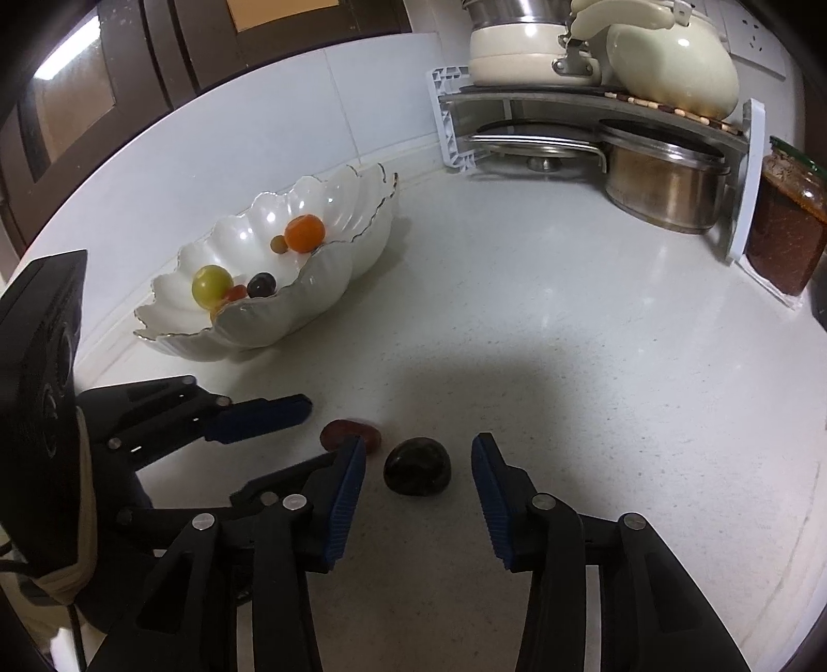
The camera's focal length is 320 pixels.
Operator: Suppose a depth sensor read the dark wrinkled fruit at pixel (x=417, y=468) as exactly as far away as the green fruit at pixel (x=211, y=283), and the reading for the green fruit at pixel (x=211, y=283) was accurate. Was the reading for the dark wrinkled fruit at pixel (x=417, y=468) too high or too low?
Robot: too high
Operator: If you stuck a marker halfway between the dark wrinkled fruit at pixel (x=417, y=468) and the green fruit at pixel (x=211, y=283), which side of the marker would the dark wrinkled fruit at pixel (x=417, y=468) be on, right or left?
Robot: right
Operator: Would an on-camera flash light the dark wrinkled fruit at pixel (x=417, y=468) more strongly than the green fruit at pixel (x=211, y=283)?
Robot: yes
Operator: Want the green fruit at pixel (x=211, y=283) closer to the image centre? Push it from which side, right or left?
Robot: left
